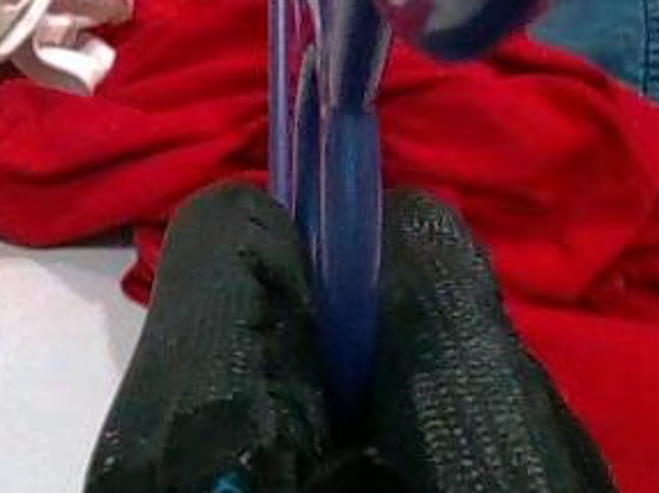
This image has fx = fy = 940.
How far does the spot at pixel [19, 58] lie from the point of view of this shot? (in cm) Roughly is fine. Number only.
33
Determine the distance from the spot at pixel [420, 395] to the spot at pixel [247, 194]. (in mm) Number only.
23
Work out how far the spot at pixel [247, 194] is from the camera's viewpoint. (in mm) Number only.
77
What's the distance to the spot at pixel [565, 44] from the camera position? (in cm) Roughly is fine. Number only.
41
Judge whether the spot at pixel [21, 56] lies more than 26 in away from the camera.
no
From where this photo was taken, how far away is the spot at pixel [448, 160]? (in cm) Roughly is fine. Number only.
31
